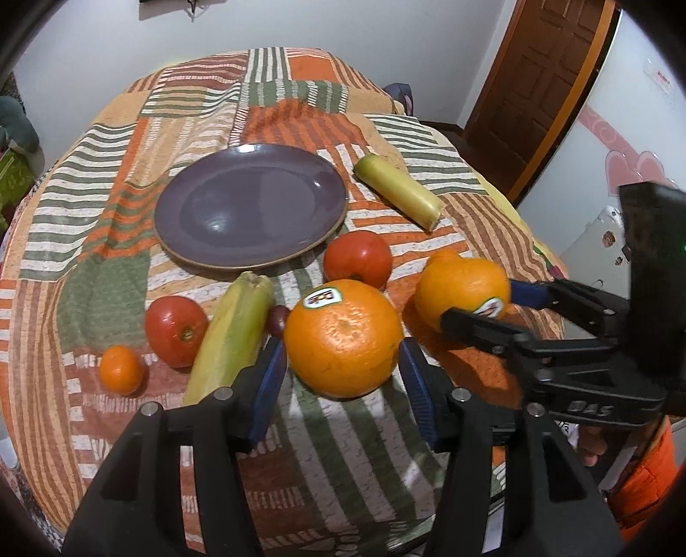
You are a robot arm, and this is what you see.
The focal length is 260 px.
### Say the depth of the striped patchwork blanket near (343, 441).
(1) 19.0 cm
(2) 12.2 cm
2

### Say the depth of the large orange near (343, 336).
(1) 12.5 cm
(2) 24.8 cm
1

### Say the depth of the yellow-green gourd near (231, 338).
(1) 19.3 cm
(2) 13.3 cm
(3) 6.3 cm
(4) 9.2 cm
2

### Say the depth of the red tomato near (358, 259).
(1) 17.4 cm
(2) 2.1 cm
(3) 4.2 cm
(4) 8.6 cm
1

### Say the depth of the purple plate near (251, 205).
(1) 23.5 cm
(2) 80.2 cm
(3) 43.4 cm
1

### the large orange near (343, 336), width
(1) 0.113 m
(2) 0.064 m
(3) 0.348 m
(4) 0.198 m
2

